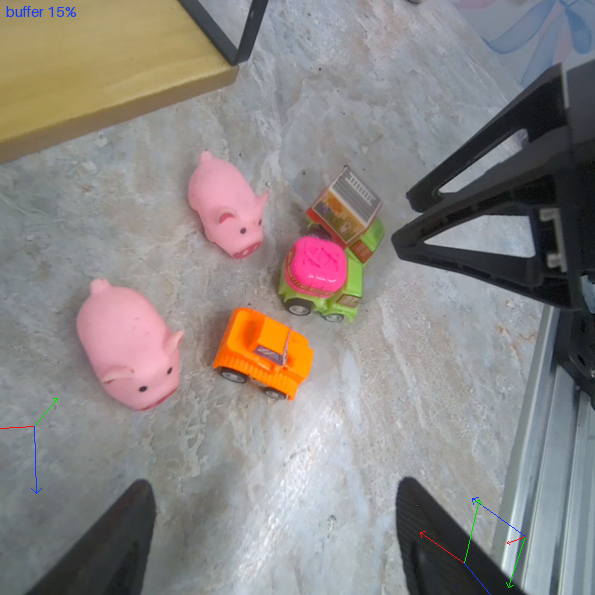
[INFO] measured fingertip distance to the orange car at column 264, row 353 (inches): 2
